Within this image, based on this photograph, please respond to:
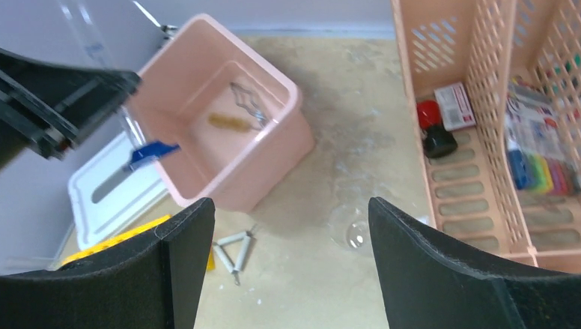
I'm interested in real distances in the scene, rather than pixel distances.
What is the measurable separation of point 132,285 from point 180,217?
1.64 inches

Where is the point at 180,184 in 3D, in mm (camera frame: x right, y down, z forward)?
(-149, 28, 444)

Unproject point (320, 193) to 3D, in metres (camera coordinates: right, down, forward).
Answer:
(0.045, 0.045, 0.500)

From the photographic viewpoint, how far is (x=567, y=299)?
0.044 meters

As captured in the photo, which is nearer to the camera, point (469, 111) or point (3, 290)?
point (3, 290)

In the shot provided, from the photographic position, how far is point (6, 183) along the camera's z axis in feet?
2.093

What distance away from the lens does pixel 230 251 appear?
522mm

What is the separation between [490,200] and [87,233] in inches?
28.00

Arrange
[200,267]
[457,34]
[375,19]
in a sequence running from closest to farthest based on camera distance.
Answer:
[200,267]
[457,34]
[375,19]

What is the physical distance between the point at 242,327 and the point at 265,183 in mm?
214

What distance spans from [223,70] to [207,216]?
540 mm

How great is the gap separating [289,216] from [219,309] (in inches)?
6.98

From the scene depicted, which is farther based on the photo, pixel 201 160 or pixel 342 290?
pixel 201 160

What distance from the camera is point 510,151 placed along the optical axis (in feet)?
1.080

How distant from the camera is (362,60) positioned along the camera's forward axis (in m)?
0.557

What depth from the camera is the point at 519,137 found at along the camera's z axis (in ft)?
1.104

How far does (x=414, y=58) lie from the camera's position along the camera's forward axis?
0.424m

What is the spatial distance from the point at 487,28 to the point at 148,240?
1.173 feet

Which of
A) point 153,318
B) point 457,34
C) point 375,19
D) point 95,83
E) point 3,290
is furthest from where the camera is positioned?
point 375,19

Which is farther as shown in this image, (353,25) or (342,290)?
(353,25)

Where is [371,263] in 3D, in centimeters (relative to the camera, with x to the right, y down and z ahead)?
(10.9, 13.3, 43.3)

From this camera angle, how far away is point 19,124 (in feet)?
0.757

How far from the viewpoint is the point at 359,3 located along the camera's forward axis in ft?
1.742
